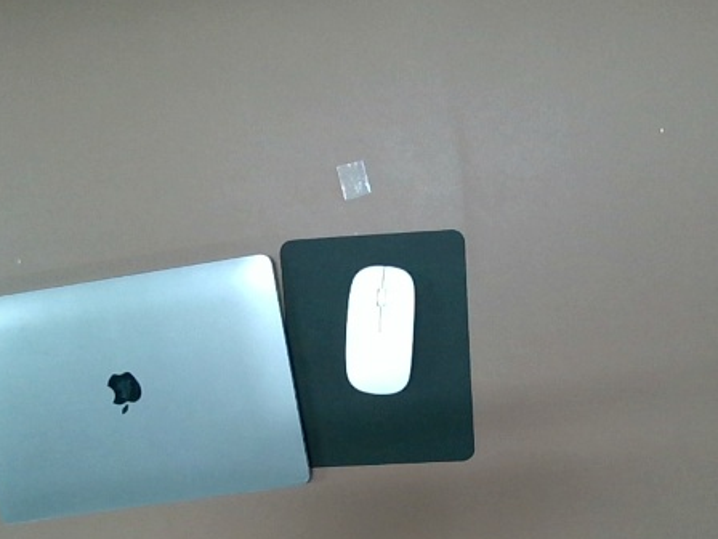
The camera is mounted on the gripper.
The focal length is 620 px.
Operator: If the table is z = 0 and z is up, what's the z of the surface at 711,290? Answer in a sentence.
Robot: It's 0.0 inches up.
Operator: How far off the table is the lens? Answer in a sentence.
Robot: The camera is at 21.7 inches.
